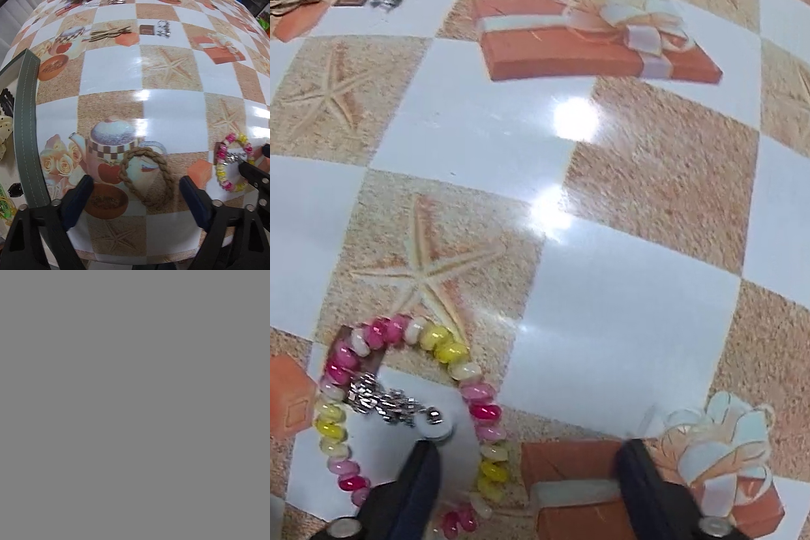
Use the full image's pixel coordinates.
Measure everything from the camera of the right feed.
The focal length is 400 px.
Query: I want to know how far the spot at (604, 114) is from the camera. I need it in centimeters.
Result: 13.6
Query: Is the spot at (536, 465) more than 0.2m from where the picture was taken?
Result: nope
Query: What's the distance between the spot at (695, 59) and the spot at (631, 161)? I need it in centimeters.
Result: 6.3
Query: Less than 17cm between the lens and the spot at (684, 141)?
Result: yep
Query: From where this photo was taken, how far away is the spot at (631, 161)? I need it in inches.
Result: 5.2
